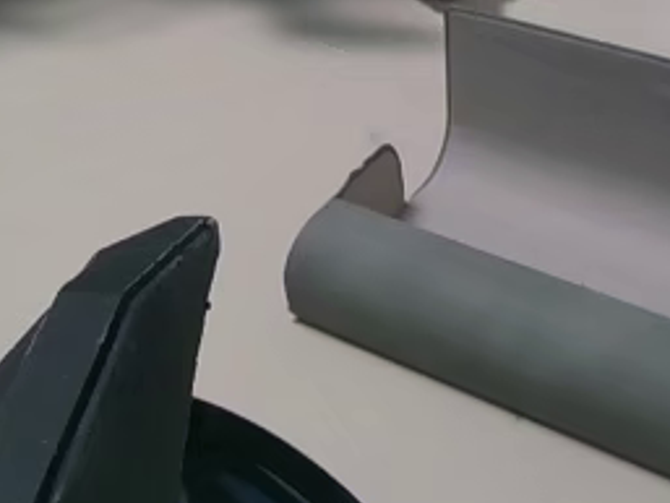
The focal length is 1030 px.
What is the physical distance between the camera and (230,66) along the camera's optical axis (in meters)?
0.367

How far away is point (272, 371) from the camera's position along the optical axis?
9.82 inches

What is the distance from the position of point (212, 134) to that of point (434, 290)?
12.1cm

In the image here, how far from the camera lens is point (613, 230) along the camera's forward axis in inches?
11.32

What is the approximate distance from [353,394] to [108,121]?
0.145 m

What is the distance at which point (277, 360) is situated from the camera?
0.253 m

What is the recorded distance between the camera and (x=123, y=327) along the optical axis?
0.327 feet

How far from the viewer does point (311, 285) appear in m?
0.256

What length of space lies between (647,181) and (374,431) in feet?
0.361

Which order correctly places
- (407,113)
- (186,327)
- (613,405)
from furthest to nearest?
(407,113), (613,405), (186,327)

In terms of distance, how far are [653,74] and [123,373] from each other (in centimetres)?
20.2

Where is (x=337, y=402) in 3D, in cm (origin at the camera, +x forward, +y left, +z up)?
(24.2, -0.1, -3.4)

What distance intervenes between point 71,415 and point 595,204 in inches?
8.94

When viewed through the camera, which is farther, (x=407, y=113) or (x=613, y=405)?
(x=407, y=113)

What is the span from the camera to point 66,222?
29.6 centimetres

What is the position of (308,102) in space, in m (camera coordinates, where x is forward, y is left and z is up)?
(0.346, 0.008, 0.051)

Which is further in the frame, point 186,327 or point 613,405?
point 613,405

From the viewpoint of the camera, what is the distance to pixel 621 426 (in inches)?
8.81

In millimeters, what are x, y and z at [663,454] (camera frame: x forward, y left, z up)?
(220, -70, -43)

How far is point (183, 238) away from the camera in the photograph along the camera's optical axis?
11.5 centimetres

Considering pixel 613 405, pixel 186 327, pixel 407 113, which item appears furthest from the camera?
pixel 407 113

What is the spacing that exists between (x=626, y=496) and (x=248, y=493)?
3.11 inches
